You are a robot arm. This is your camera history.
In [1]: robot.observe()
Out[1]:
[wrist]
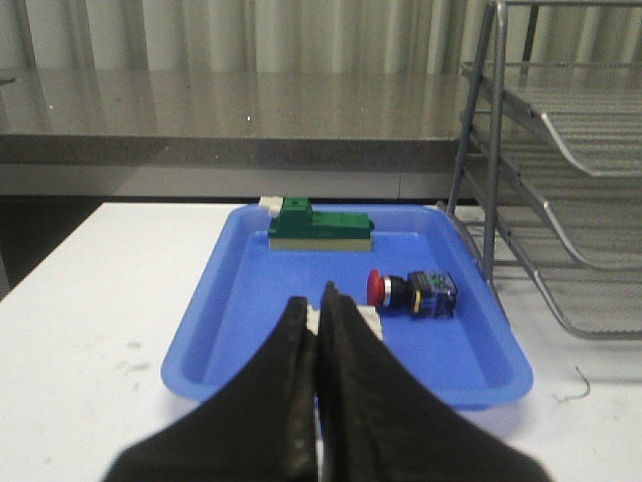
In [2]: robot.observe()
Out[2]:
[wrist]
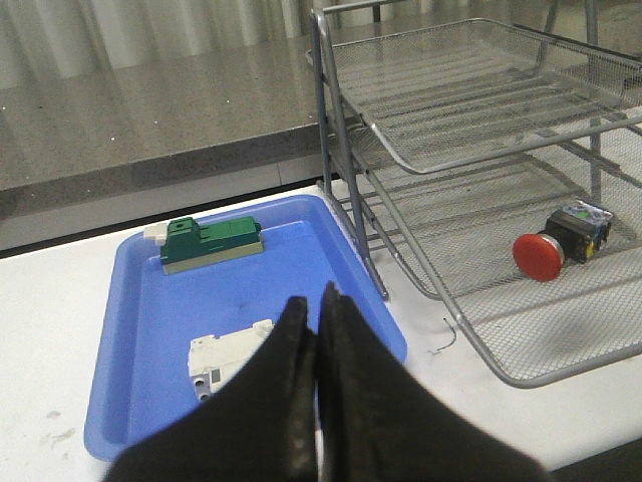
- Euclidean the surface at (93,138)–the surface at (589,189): 68.5 cm
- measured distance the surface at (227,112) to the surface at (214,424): 75.7 cm
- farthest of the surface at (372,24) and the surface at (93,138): the surface at (372,24)
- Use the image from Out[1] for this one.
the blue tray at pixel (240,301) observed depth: 46.6 cm
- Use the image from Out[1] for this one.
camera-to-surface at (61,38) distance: 121.0 cm
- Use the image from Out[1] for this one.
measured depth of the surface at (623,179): 34.5 cm
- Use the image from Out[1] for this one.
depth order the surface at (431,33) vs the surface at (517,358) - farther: the surface at (431,33)
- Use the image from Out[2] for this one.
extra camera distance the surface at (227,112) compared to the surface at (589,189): 21.7 cm
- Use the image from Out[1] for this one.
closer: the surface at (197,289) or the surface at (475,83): the surface at (197,289)
